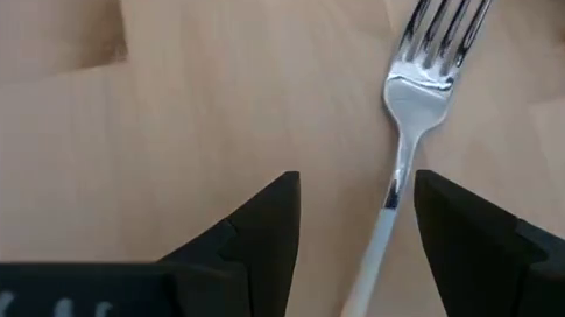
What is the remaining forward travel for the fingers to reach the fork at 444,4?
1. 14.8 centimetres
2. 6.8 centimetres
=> 2.
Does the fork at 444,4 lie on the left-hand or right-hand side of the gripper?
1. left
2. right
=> 2.
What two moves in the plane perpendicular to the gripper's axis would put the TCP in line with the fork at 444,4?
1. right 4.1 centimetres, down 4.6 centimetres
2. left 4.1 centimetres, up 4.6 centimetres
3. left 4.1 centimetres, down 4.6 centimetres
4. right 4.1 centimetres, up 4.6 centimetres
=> 4.
